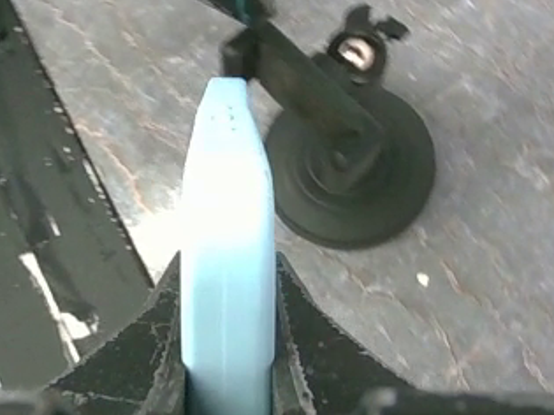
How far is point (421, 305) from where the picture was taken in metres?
0.43

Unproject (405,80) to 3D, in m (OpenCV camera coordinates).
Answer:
(0.087, -0.087, 0.467)

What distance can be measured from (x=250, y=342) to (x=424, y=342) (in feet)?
1.18

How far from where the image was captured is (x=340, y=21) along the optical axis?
1.575ft

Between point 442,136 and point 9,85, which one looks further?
point 9,85

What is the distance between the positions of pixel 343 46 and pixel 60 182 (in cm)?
25.5

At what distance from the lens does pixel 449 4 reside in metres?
0.48

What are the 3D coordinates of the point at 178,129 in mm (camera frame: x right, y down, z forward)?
(-68, -54, 471)

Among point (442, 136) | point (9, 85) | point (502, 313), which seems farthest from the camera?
point (9, 85)

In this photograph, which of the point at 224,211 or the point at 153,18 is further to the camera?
the point at 153,18

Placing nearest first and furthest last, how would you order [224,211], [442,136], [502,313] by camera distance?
[224,211] → [502,313] → [442,136]

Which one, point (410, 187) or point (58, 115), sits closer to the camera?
point (410, 187)

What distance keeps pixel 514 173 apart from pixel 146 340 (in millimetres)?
393

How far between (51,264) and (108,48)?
0.16 m

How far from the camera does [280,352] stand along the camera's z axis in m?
0.09

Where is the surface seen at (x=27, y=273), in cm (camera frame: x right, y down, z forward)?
(-16.6, 4.4, 45.2)

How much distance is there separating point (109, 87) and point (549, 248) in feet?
1.02

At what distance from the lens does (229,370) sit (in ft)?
0.28

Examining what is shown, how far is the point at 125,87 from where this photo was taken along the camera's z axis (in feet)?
1.58

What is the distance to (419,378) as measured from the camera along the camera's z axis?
1.385ft

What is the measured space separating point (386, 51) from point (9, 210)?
0.970ft

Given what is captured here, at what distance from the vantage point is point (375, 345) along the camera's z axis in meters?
0.43

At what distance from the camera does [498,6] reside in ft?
1.55
